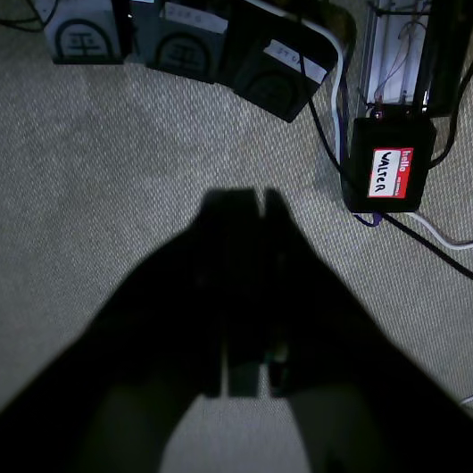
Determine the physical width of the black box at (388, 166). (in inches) around 3.9 in
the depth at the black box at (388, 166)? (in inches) around 22.4 in
